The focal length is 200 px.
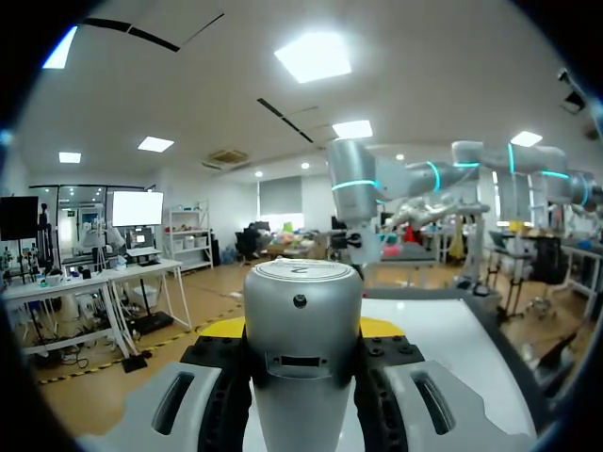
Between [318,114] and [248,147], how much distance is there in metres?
1.713

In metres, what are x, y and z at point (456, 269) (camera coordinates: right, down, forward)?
(3.026, 0.740, 3.140)

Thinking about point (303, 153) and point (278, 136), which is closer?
point (278, 136)

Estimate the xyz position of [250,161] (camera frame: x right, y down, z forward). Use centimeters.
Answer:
(-136.6, -175.1, 453.2)

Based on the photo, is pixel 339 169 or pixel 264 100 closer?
pixel 339 169

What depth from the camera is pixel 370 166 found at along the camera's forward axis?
421mm

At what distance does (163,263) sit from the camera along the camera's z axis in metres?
1.615

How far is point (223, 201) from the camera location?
5.390 metres

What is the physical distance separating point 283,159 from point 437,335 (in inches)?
174.53

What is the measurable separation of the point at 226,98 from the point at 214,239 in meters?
3.830

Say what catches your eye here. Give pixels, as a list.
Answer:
- probe [301, 311]

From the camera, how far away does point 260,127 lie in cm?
284.4

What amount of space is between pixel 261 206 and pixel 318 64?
502.1 centimetres

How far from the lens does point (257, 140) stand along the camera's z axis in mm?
3343

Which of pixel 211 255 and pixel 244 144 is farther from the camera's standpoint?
pixel 211 255

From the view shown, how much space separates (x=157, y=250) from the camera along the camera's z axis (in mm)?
1641

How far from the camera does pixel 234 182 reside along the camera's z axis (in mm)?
5700

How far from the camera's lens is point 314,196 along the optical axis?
5576mm
